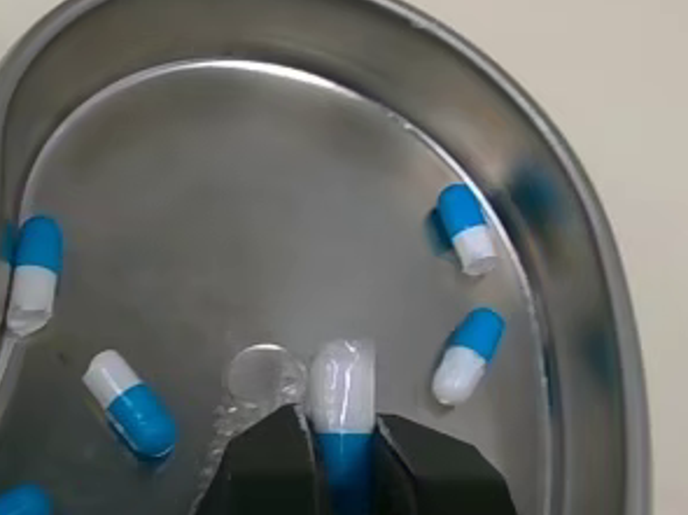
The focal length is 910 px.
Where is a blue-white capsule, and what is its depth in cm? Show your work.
Pixel: (472, 343)
Opposite edges: (443, 401), (488, 311)
Size in pixels = sqrt((488 - 443)^2 + (401 - 311)^2) = 101 px
True size: about 1.9 cm
Distance from the camera = focal length * true size / size in pixels = 910 * 1.9 / 101 = 17.1 cm
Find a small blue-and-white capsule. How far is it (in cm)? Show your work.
Pixel: (462, 217)
Opposite edges: (448, 186), (486, 271)
Size in pixels = sqrt((486 - 448)^2 + (271 - 186)^2) = 93 px
True size: about 1.9 cm
Distance from the camera = focal length * true size / size in pixels = 910 * 1.9 / 93 = 18.6 cm
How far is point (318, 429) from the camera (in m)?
0.104
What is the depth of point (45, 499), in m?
0.138
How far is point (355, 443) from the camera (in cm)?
10.1
